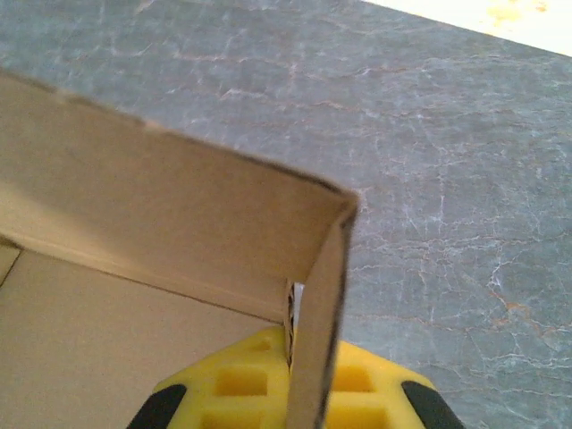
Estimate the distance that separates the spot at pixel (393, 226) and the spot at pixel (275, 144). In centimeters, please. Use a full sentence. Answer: The straight-line distance between the spot at pixel (393, 226) and the spot at pixel (275, 144) is 12 cm.
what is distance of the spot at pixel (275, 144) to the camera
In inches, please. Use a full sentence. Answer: Looking through the camera, the spot at pixel (275, 144) is about 12 in away.
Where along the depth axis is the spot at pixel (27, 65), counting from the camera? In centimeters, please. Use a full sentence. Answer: In this image, the depth of the spot at pixel (27, 65) is roughly 31 cm.
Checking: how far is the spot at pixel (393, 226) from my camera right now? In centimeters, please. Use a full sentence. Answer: The camera sees the spot at pixel (393, 226) at a depth of 27 cm.
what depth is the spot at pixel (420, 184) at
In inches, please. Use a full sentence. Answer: In this image, the depth of the spot at pixel (420, 184) is roughly 11 in.
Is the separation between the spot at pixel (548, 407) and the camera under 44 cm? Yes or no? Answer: Yes
